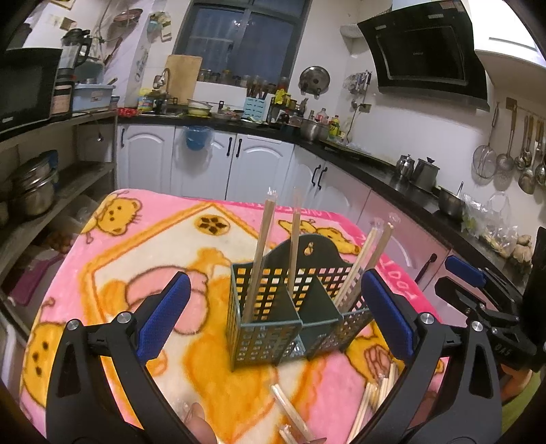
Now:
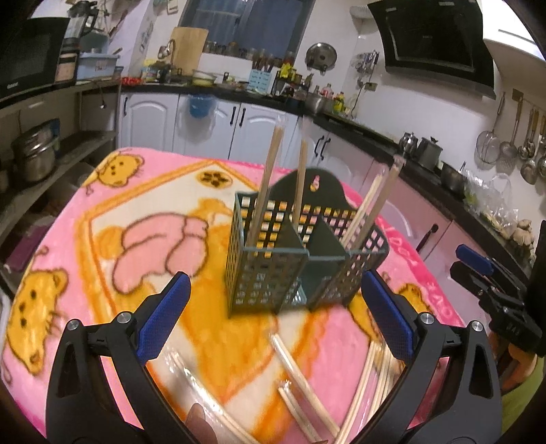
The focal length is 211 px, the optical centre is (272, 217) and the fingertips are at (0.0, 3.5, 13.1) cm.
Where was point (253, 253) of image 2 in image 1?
[251, 328]
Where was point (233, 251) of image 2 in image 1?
[233, 312]
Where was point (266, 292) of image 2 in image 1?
[266, 347]
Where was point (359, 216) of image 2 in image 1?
[353, 271]
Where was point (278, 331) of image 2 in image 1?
[278, 382]
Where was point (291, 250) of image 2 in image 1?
[286, 322]
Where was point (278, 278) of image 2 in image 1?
[278, 334]
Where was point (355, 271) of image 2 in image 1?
[348, 326]
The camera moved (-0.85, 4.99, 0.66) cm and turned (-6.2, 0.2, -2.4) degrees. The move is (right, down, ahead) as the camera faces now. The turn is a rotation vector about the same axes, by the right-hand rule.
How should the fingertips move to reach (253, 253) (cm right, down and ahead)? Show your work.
In image 1: (251, 328)
Lens distortion: too large to triangulate
Estimated depth ≈ 17.3 cm
Right of the camera = (x - centre x) × depth / focal length = (253 - 272) × 17.3 / 211 = -1.6 cm
Down from the camera = (y - centre y) × depth / focal length = (253 - 217) × 17.3 / 211 = 3.0 cm
From the fingertips = (right, down, depth) - fingertips = (-1.6, 3.0, 17.3) - (0.0, 3.5, 13.1) = (-1.6, -0.5, 4.2) cm
Would closing now pinch that exact spot? no
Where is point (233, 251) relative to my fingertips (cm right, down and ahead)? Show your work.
In image 1: (233, 312)
Lens distortion: too large to triangulate
Estimated depth ≈ 20.6 cm
Right of the camera = (x - centre x) × depth / focal length = (233 - 272) × 20.6 / 211 = -3.8 cm
Down from the camera = (y - centre y) × depth / focal length = (251 - 217) × 20.6 / 211 = 3.3 cm
From the fingertips = (right, down, depth) - fingertips = (-3.8, 3.3, 20.6) - (0.0, 3.5, 13.1) = (-3.8, -0.2, 7.5) cm
Would closing now pinch that exact spot? no
